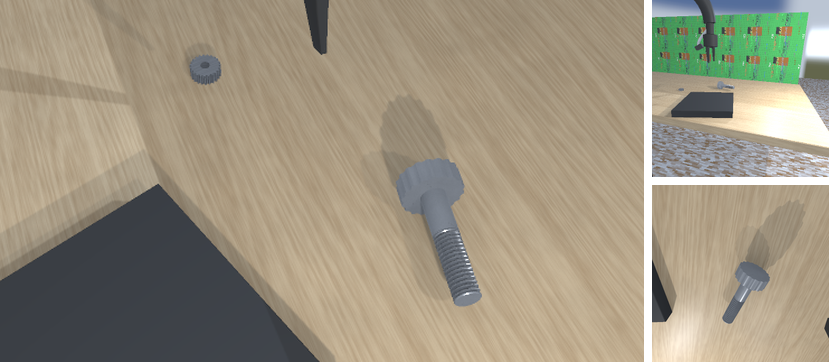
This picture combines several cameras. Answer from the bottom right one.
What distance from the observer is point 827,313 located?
284 millimetres

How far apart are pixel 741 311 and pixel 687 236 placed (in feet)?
0.511

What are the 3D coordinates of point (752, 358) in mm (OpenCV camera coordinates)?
(28, 190, 360)

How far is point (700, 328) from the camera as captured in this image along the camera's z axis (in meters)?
0.326

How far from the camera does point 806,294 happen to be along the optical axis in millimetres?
268

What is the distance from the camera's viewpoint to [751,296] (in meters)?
0.279

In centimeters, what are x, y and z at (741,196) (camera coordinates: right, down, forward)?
(0.2, -9.8, 20.7)

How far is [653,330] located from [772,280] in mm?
259

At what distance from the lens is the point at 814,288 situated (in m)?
0.261

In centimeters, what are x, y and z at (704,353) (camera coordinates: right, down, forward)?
(-7.8, 17.5, 36.2)

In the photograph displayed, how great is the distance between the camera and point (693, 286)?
279 mm

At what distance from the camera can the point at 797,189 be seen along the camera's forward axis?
19.6 centimetres

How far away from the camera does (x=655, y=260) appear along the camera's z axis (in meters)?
0.262

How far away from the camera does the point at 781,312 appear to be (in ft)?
0.955
